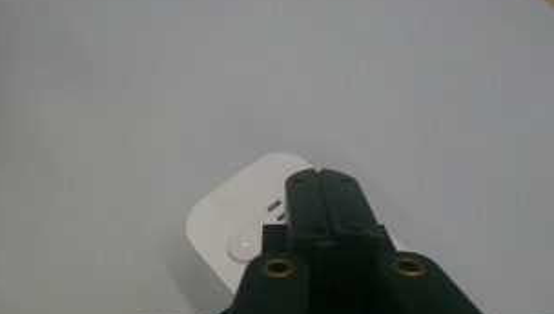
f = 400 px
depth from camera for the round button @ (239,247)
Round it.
16 centimeters.
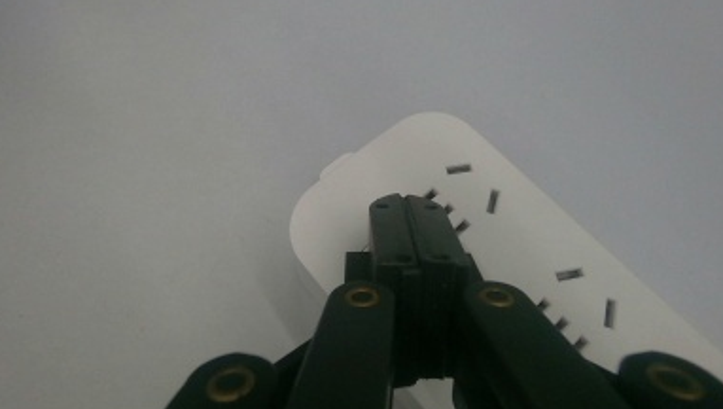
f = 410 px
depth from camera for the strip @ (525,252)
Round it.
11 centimeters.
